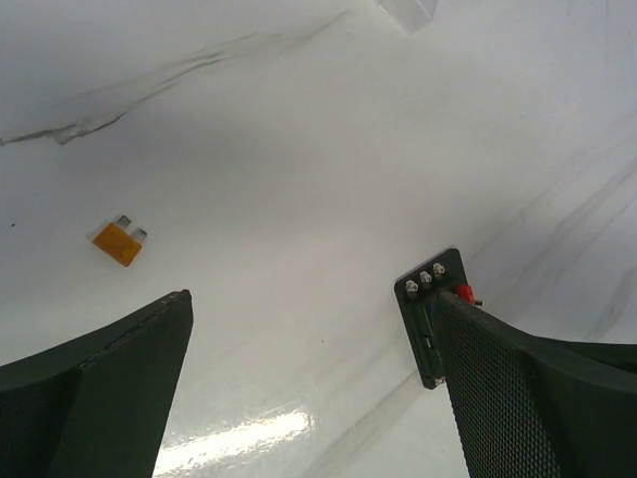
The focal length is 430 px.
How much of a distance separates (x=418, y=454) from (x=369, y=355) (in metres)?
0.091

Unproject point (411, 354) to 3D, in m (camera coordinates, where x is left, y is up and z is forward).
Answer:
(-0.066, -0.082, 0.303)

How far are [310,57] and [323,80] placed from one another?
0.051ft

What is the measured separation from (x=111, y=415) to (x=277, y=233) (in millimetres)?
156

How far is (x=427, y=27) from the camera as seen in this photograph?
12.60 inches

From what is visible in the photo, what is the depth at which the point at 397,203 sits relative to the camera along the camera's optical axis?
29.8 centimetres

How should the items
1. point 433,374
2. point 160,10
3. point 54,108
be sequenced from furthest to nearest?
1. point 433,374
2. point 160,10
3. point 54,108

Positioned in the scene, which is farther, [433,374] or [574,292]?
[574,292]

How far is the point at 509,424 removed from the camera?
0.086 m

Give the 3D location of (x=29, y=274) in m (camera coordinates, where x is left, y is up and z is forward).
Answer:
(0.123, -0.015, 0.178)

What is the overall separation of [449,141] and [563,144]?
0.179 metres

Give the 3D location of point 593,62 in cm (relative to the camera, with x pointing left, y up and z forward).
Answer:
(-30.4, 19.5, 47.3)

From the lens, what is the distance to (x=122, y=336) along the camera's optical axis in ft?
0.339

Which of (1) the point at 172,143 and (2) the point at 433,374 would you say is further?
(2) the point at 433,374

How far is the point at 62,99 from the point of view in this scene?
0.186m

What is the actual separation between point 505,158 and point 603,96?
0.216 m

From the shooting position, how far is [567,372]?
0.074m

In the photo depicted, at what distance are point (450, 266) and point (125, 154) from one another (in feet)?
0.767

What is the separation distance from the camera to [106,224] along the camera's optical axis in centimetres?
19.5

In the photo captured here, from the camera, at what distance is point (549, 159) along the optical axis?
0.415 m

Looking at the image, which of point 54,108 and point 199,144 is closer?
point 54,108

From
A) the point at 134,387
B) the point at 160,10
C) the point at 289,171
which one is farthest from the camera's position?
the point at 289,171

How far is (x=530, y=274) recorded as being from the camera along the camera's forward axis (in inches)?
15.41
